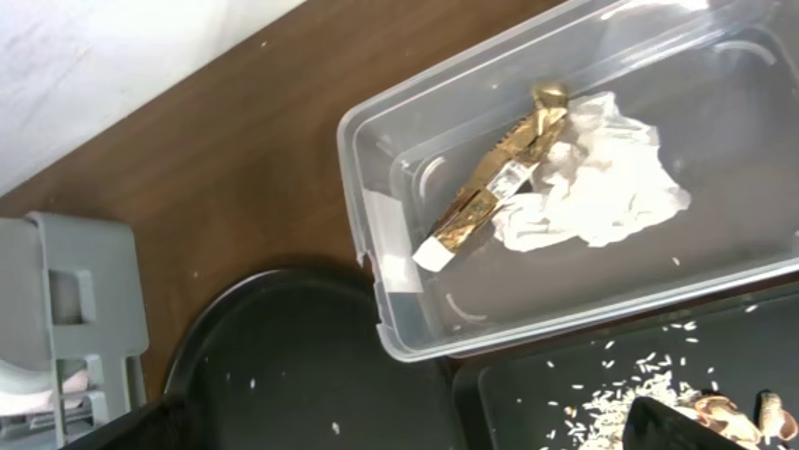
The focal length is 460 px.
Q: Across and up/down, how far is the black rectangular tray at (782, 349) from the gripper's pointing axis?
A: It's 24.6cm right and 11.0cm down.
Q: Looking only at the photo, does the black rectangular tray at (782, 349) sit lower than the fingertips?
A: No.
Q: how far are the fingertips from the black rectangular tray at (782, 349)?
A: I'd put it at 32.0cm.
